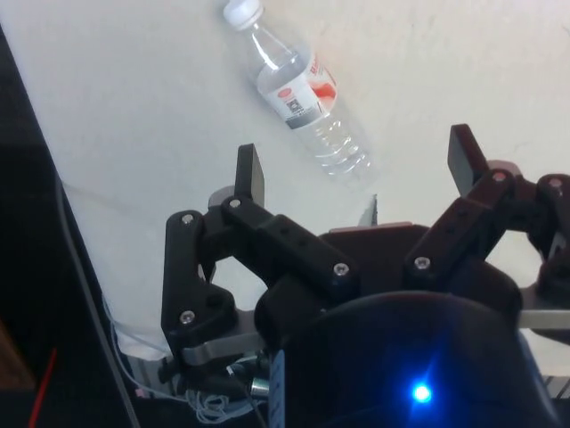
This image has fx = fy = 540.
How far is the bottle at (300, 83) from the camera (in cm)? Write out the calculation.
Physical span ≈ 6.0 cm
Edges: (272, 107), (322, 66)
Span in pixels = √((322 − 272)² + (107 − 66)²) = 65 px
Distance from the camera = focal length × physical span / span in pixels = 540 × 6.0 / 65 = 49.8 cm
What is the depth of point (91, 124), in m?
0.59
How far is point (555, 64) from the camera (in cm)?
54.1
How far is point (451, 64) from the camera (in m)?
0.54
